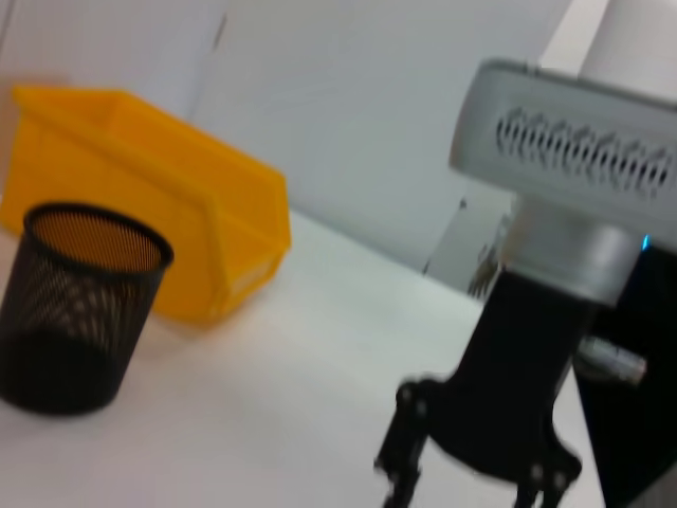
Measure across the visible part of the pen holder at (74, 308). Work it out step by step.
Physical size ≈ 12.4 cm
Opposite edges: (52, 413), (106, 209)
Size in pixels = sqrt((106 - 52)^2 + (413 - 209)^2) = 211 px
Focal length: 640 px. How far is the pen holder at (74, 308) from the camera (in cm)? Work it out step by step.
Depth = focal length * physical size / size in pixels = 640 * 12.4 / 211 = 37.6 cm
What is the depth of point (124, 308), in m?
0.36
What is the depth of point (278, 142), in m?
0.91
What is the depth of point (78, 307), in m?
0.35
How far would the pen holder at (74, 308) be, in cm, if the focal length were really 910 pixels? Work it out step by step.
Depth = focal length * physical size / size in pixels = 910 * 12.4 / 211 = 53.5 cm
